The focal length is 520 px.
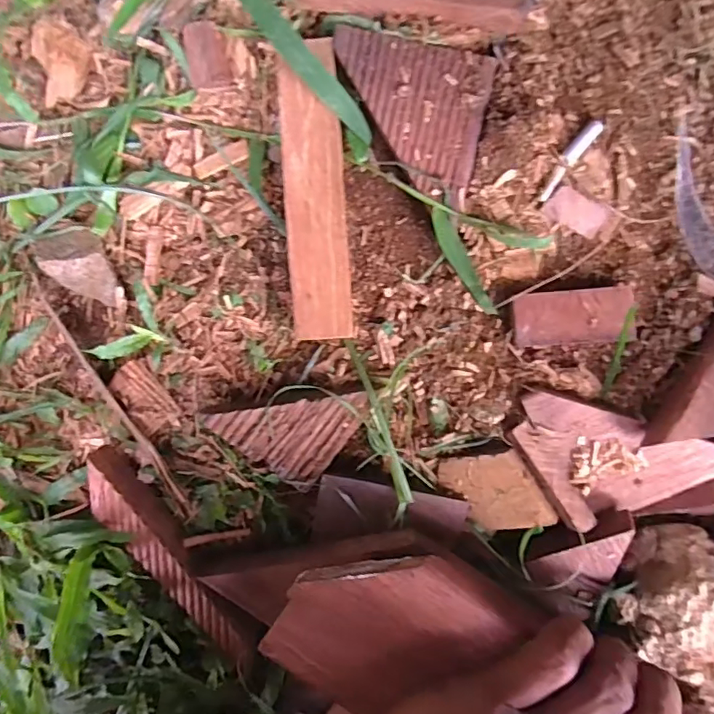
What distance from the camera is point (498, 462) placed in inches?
11.48

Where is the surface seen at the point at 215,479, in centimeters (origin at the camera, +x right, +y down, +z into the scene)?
(-8.1, 7.0, 29.9)

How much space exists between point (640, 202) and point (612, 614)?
0.23 m

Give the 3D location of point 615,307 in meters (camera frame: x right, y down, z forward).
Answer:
(0.144, -0.027, 0.290)

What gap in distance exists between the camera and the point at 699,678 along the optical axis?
0.27 meters

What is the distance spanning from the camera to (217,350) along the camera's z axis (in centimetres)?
30.0

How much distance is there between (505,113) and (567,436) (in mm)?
180

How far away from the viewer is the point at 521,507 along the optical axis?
291 mm

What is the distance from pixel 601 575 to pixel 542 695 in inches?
3.44

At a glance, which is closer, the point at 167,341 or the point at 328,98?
the point at 328,98

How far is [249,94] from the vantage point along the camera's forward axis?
0.984ft

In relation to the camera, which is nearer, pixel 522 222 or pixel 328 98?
pixel 328 98

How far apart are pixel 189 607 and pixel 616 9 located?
43.0cm

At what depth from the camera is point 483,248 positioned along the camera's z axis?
302 millimetres

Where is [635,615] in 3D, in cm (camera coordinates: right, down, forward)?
(14.7, 13.6, 27.6)

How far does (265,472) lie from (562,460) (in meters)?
0.17

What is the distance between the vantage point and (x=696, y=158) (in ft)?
1.00

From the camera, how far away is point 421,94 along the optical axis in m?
0.28

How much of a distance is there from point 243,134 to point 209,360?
13.2cm

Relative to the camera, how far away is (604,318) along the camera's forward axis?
29.0 cm
